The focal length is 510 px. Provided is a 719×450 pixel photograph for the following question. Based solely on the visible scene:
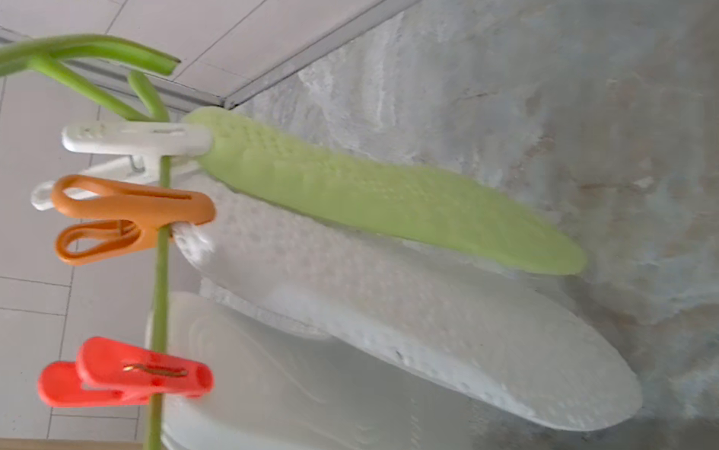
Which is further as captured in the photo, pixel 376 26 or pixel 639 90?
pixel 376 26

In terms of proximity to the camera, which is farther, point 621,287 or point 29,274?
point 29,274

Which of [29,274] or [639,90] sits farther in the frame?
[29,274]

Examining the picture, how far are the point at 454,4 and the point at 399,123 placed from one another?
95 millimetres

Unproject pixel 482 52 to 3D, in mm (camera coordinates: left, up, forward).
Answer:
(-82, 118, 414)

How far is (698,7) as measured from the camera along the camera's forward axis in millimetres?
323

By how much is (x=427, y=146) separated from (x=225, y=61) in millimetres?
328

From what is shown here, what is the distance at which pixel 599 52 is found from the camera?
355 mm

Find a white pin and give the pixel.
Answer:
[134,140]

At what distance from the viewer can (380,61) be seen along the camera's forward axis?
492 mm

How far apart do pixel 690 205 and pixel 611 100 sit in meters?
0.067

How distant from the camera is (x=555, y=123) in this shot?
1.207 ft

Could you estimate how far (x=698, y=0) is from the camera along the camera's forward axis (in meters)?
0.324

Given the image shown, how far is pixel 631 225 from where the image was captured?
331 millimetres

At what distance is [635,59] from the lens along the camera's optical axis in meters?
0.341

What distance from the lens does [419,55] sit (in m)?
0.458

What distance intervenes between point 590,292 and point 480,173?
10.0 cm

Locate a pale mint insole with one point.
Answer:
[395,194]

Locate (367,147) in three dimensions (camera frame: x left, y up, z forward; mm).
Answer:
(-1, 66, 490)
